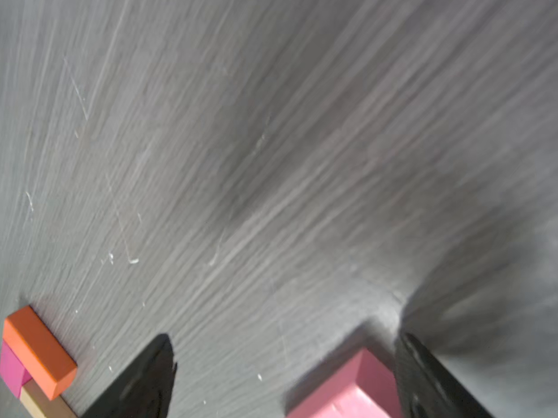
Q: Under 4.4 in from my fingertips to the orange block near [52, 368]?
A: no
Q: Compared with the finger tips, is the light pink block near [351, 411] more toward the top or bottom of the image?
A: bottom
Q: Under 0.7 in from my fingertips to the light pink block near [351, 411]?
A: no
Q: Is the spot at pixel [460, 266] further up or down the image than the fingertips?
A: up
